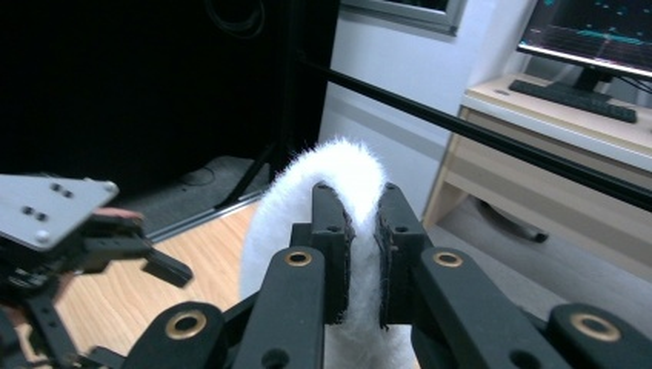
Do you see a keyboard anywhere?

Yes.

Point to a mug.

Not found.

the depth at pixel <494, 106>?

About 1.19m.

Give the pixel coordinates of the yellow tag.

Yellow tag not visible.

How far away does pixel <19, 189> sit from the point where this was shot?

About 0.19m.

